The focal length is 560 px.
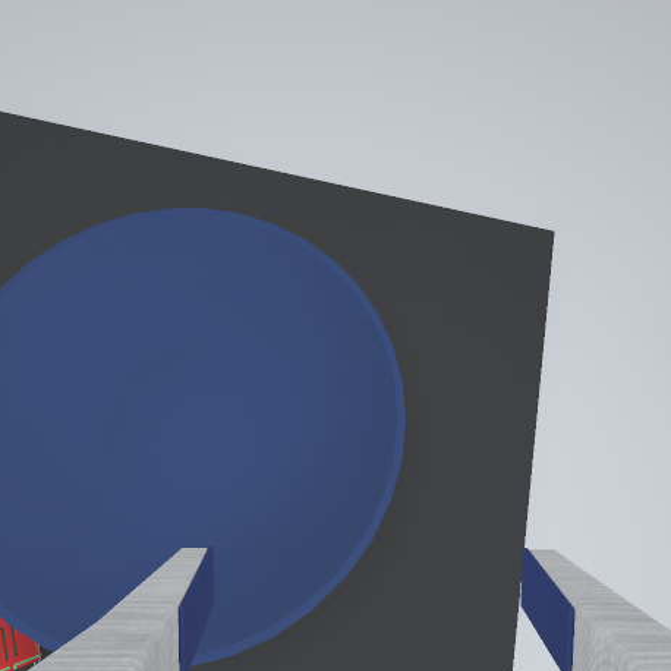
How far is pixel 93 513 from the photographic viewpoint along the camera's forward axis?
22.1cm

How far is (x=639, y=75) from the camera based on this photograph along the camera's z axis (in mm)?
330

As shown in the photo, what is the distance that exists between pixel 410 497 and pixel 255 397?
0.080 meters

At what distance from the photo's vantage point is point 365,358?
226 millimetres

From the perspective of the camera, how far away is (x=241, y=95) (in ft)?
1.016

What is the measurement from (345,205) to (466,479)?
0.147 m

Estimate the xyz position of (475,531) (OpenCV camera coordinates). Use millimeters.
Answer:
(59, 83, 233)

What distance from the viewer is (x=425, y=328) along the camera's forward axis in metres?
0.265

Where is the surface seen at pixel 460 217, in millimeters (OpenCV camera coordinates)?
(65, -61, 288)

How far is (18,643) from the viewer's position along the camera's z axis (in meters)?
0.193

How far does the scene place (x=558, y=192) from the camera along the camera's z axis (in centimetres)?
29.8

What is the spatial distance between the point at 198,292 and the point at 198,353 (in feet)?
0.091

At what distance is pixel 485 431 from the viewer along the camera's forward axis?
0.816 ft
